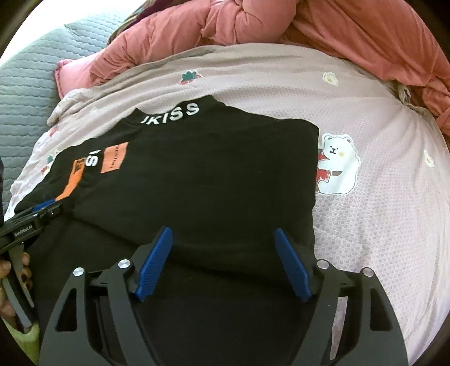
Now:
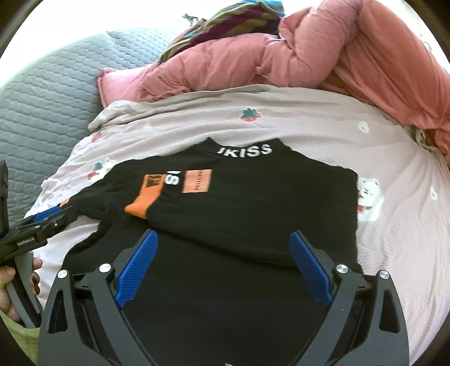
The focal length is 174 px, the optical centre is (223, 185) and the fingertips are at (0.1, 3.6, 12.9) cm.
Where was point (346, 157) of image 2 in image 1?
[305, 110]
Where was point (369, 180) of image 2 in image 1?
[337, 136]
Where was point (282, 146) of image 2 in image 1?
[214, 102]
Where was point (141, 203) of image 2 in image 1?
[66, 192]
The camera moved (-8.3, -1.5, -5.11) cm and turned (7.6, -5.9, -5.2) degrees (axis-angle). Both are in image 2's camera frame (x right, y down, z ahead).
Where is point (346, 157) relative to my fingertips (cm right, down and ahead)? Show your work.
Match in image 1: (305, 110)
Lens distortion: too large to triangulate
Depth ~ 25.0 cm
Right of the camera ~ 22.0 cm
Down from the camera ~ -4.9 cm
From the fingertips = (right, down, depth) - fingertips = (22.0, -4.9, 25.0) - (0.1, 3.6, 12.9) = (21.9, -8.5, 12.1) cm
Between the fingers? no
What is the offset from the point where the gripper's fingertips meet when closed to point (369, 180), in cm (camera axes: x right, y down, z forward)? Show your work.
Match in image 1: (337, 136)
Lens distortion: too large to triangulate
Depth ~ 21.2 cm
Right of the camera ~ 24.2 cm
Down from the camera ~ -0.7 cm
From the fingertips = (right, down, depth) - fingertips = (24.2, -0.7, 21.2) - (0.1, 3.6, 12.9) = (24.1, -4.3, 8.3) cm
Between the fingers? no
